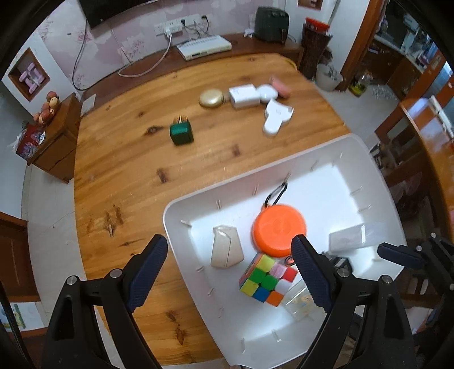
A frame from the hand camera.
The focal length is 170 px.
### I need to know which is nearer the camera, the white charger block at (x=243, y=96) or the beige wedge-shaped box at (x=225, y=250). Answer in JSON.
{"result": "beige wedge-shaped box"}

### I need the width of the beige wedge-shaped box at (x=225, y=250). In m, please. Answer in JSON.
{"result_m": 0.040}

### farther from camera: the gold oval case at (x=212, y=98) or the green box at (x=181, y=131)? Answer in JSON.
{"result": "gold oval case"}

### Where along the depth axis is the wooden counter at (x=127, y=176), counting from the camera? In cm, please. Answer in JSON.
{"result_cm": 28.9}

